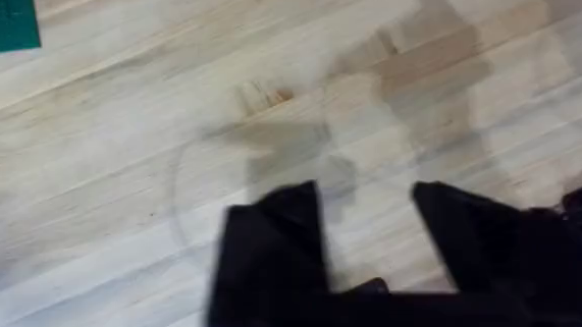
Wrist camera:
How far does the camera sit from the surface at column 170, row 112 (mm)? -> 516
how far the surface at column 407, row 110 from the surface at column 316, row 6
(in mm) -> 198
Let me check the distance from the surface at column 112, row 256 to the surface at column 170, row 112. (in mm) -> 217
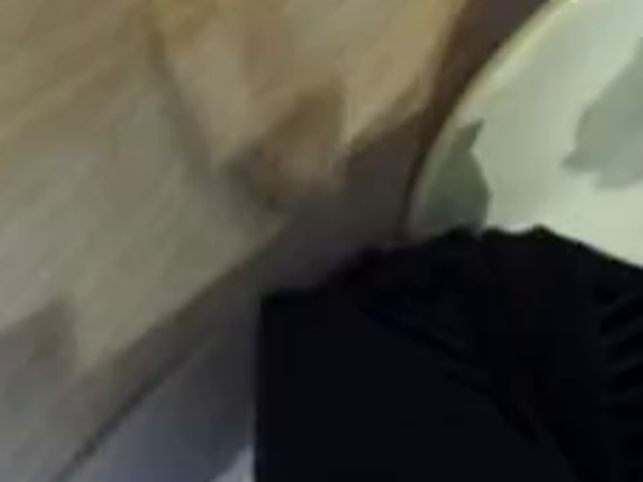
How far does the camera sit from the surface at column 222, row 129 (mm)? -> 133
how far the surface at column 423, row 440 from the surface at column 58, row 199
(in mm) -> 59
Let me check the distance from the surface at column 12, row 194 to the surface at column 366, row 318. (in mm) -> 69
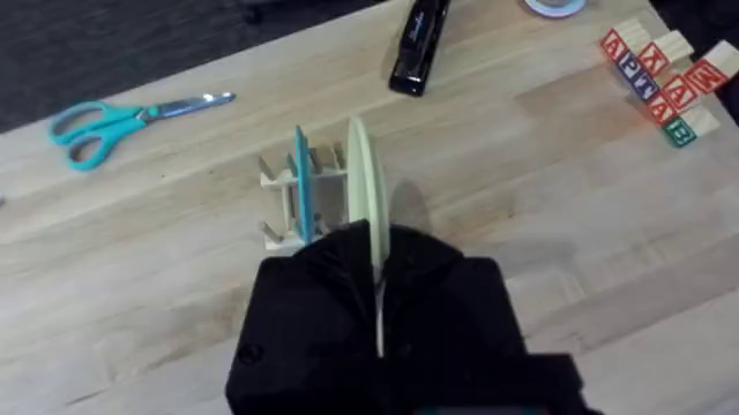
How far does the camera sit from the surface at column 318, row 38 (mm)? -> 515
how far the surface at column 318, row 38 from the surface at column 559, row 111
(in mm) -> 297
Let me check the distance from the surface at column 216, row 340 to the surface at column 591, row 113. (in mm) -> 469
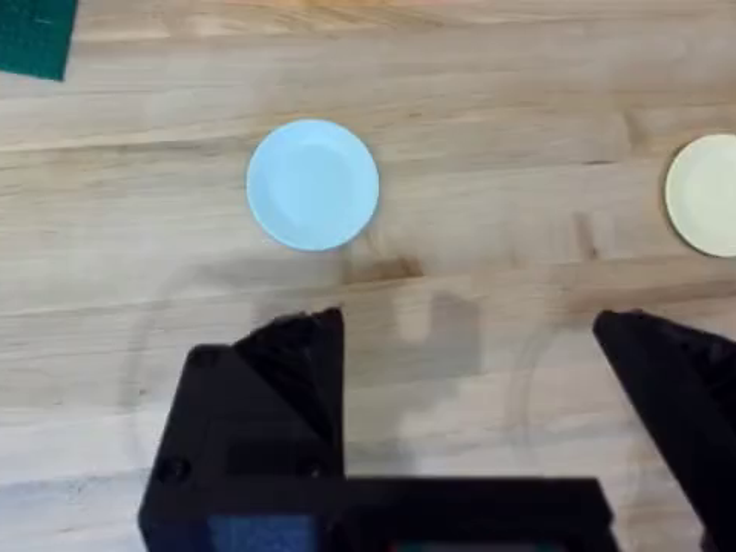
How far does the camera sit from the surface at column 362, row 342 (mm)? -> 488
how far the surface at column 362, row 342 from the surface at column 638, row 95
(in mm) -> 349
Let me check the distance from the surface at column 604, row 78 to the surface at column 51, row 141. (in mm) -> 501
